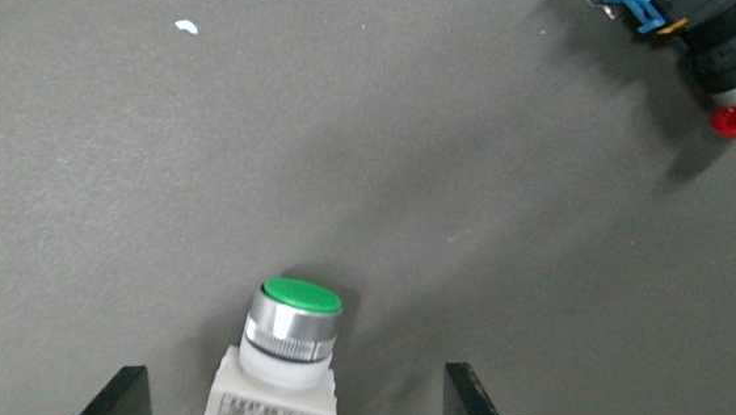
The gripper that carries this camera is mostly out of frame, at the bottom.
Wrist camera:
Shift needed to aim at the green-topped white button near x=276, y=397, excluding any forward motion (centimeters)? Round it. left 1 / up 1
